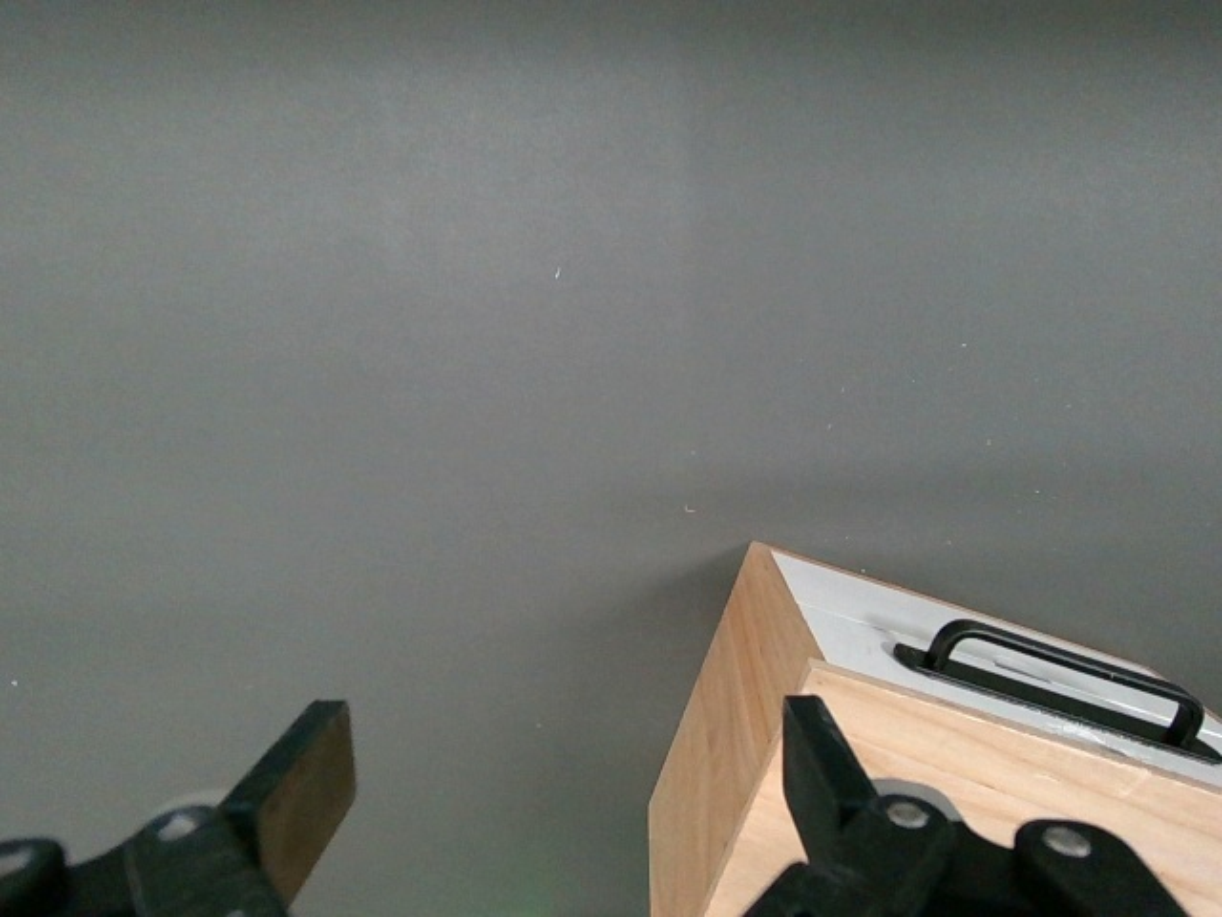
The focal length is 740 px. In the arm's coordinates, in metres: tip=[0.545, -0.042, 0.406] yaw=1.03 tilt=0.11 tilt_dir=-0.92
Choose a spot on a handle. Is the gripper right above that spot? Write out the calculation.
Handle: pixel (1190, 715)
Going straight down, the gripper lands at: (624, 447)
Gap right in the image ≈ 0.336 m
Gap up in the image ≈ -0.140 m
Image right, in the arm's axes = (cos(yaw), sin(yaw)) = (cos(1.03), sin(1.03)) = (0.515, 0.857)
Image up, in the arm's axes = (-sin(yaw), cos(yaw)) = (-0.857, 0.515)
Move = gap right * image right + gap up * image up = 0.336 * (0.515, 0.857) + (-0.140) * (-0.857, 0.515) = (0.293, 0.216) m
Goal = tip + move = (0.545, -0.042) + (0.293, 0.216) = (0.838, 0.174) m
Distance to move = sqrt(0.293^2 + 0.216^2) = 0.364 m
Lined up (within 0.02 m)? 0.364 >= 0.02, so no
